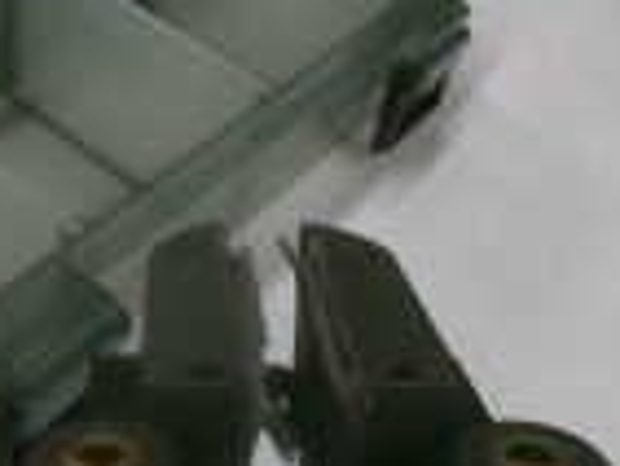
Along the camera's viewing axis, the spot at pixel column 173, row 68 is 6.9 in out.
The vector from the spot at pixel column 446, row 296 to the spot at pixel column 507, row 336 has a length of 0.6 in.
As far as I can tell, the spot at pixel column 507, row 191 is 9.1 in from the camera.
Relative to the camera, the spot at pixel column 507, row 336 sits at a depth of 7.9 in.
As far as I can tell, the spot at pixel column 446, row 296 is 8.0 in from the camera.
The depth of the spot at pixel column 15, row 125 is 7.9 in.
